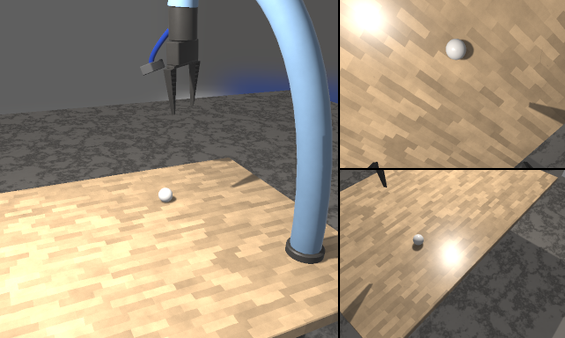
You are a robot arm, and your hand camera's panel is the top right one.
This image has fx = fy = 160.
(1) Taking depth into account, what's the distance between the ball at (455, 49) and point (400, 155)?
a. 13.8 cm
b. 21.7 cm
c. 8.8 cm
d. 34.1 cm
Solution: d. 34.1 cm
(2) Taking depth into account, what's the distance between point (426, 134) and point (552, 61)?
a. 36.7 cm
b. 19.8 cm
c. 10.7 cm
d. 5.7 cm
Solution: a. 36.7 cm
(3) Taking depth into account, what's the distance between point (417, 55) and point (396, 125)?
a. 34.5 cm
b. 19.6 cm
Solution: b. 19.6 cm
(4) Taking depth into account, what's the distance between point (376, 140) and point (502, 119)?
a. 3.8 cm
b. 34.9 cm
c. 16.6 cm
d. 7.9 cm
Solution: b. 34.9 cm
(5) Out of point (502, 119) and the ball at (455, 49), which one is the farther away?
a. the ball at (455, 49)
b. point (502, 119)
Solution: b. point (502, 119)
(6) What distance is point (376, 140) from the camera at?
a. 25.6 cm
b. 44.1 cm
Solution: b. 44.1 cm
